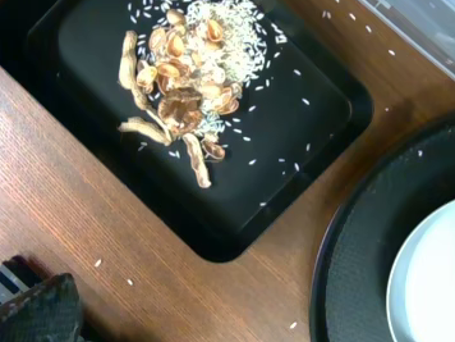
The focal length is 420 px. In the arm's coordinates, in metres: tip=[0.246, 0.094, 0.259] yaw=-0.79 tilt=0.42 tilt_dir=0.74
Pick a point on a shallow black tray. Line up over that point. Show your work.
Shallow black tray: pixel (58, 23)
Where the gripper would land: (277, 175)
Error right in the picture ≈ -0.190 m
Error up in the picture ≈ 0.128 m
Picture right, in the arm's axes = (cos(yaw), sin(yaw)) = (cos(-0.79), sin(-0.79)) = (0.704, -0.710)
Picture up, in the arm's axes = (-sin(yaw), cos(yaw)) = (0.710, 0.704)
Move = error right · picture right + error up · picture up = -0.190 · (0.704, -0.710) + 0.128 · (0.710, 0.704) = (-0.043, 0.225) m
New position = tip + move = (0.246, 0.094) + (-0.043, 0.225) = (0.203, 0.319) m
Length of the move = √((-0.043)² + 0.225²) = 0.229 m
Lined up before the move (within 0.02 m)? 0.229 ≥ 0.02, so no
